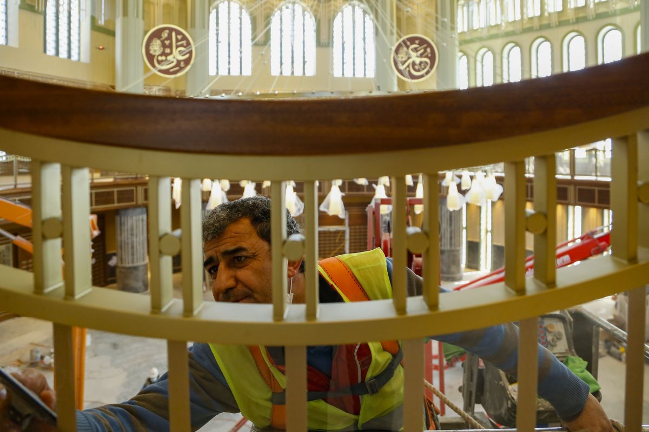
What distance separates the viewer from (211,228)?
3.93 feet

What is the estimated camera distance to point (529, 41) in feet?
49.9

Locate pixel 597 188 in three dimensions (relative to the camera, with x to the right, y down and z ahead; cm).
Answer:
(576, -57, 1080)

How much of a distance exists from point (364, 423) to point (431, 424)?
3.89 feet

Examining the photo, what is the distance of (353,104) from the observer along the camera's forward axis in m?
0.66

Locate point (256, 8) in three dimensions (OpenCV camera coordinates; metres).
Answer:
(-2.22, -6.73, 16.59)

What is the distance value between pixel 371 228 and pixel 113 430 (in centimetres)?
647

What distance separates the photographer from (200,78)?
51.1ft

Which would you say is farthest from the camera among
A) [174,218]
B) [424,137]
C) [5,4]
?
[174,218]

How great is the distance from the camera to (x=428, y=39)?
988 centimetres

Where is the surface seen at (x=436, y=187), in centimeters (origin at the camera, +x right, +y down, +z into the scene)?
(16, -4, 72)

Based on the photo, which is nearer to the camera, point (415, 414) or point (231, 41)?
point (415, 414)

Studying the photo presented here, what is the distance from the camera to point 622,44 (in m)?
13.3

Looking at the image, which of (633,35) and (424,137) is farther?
(633,35)

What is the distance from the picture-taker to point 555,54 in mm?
14617

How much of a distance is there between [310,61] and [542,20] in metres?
7.22

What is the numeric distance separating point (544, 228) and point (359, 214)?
1427 centimetres

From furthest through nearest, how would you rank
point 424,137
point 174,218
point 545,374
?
point 174,218, point 545,374, point 424,137

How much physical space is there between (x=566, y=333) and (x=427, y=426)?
2.22m

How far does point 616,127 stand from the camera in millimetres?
757

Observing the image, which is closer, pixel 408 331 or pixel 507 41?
pixel 408 331

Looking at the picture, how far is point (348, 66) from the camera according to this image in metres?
17.4

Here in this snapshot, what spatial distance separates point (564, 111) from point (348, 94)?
8.85 m
